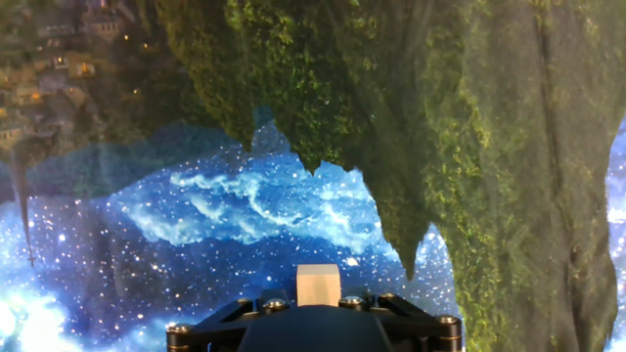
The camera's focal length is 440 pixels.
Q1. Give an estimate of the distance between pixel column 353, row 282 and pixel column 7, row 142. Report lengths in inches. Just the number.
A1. 10.7

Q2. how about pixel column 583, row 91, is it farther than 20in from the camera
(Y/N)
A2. N.

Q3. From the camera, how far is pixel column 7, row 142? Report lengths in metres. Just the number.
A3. 0.319

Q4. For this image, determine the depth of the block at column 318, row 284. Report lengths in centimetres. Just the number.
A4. 29.9

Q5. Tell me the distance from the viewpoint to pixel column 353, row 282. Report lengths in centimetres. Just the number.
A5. 33.0

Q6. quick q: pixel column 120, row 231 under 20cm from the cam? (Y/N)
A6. N.

